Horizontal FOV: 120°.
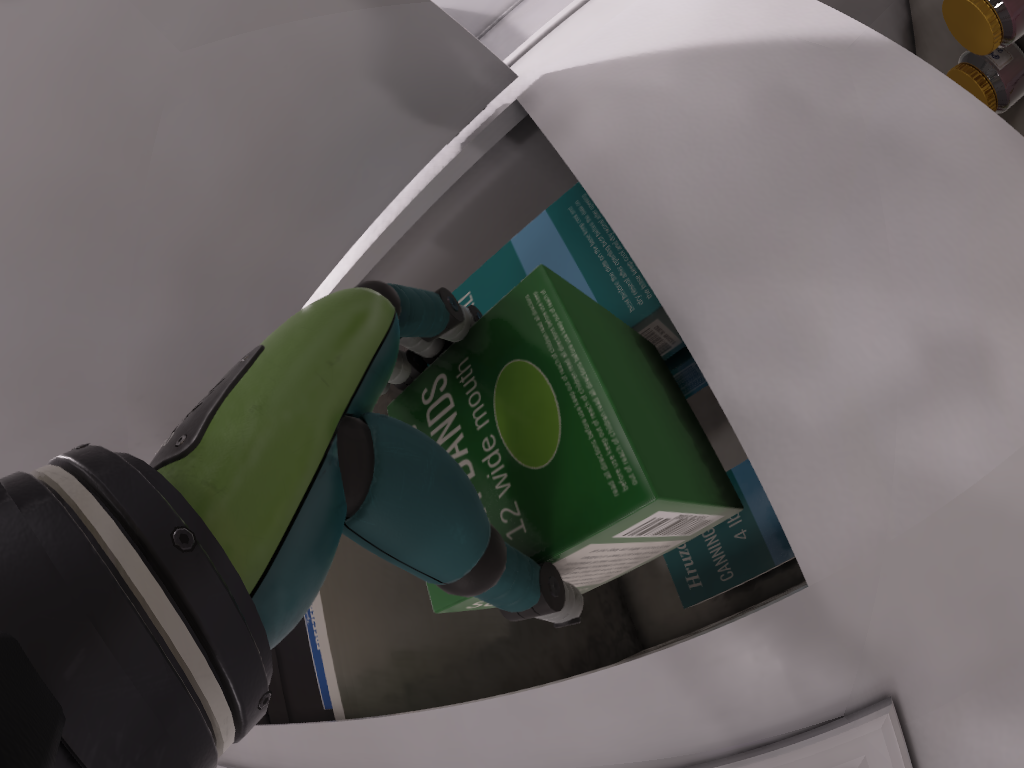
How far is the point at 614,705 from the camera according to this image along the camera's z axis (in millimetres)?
177

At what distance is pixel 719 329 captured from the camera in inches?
7.71

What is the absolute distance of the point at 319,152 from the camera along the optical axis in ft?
0.99

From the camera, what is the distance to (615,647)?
0.63 metres

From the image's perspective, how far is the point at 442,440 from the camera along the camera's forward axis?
19.1 centimetres

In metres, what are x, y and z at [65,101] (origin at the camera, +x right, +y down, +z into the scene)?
(-0.238, -0.150, 0.152)

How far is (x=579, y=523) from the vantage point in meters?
0.14

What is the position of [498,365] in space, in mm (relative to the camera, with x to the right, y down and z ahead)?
(-5, -7, 181)

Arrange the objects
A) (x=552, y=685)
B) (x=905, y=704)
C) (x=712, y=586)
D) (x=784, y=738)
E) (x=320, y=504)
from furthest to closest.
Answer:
1. (x=712, y=586)
2. (x=552, y=685)
3. (x=784, y=738)
4. (x=905, y=704)
5. (x=320, y=504)

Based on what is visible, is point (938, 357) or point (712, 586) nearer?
point (938, 357)

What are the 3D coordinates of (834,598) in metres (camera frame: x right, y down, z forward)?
(0.115, 0.077, 0.137)

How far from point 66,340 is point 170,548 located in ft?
1.32

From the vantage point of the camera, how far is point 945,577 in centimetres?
11.2

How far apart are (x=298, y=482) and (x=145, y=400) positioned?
497mm

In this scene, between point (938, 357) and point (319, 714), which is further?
point (319, 714)

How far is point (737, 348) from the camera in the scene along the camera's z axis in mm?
189

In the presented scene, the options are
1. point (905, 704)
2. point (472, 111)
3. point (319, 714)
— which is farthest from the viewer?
point (319, 714)

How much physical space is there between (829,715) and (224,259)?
46.3 centimetres

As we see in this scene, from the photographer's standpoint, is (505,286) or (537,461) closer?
(537,461)

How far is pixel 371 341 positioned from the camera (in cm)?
11.4

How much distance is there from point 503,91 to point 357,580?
44.3 cm

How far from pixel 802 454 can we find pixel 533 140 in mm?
382

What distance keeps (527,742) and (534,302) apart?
20.6 centimetres
